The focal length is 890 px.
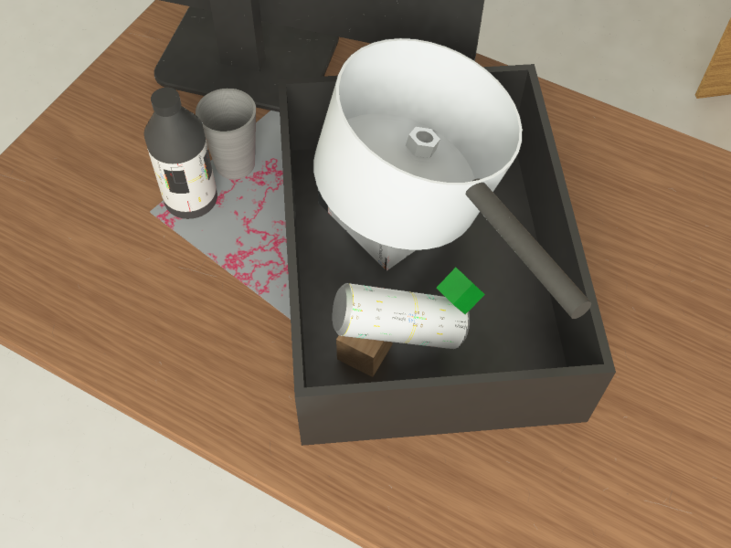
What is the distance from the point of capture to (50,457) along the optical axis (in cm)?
181.4

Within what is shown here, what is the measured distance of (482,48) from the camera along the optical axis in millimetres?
2448

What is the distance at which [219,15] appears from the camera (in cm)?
112.0

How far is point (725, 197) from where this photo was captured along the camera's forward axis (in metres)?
1.095

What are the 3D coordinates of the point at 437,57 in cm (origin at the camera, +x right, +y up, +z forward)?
(7.9, 23.7, 97.8)

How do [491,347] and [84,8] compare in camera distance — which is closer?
[491,347]

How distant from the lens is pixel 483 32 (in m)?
2.482

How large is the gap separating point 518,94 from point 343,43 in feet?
0.939

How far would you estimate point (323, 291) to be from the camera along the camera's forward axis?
1.011 m

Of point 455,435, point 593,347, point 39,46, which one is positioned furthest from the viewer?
point 39,46

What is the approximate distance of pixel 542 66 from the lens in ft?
7.924

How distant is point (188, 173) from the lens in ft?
3.271

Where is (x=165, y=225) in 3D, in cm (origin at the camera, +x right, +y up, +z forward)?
(-23.9, 5.8, 106.4)

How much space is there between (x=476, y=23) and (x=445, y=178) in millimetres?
196

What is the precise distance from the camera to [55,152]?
3.679 ft

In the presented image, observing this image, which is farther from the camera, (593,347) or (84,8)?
(84,8)

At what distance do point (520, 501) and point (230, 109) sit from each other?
56.0cm

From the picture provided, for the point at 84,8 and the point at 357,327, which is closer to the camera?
the point at 357,327

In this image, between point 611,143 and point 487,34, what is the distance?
143.0 centimetres

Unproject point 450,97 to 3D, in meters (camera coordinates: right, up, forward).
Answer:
(0.097, 0.201, 1.011)

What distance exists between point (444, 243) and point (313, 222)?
0.591ft

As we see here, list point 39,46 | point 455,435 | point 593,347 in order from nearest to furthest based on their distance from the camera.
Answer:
point 593,347
point 455,435
point 39,46

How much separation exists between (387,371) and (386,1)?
442mm
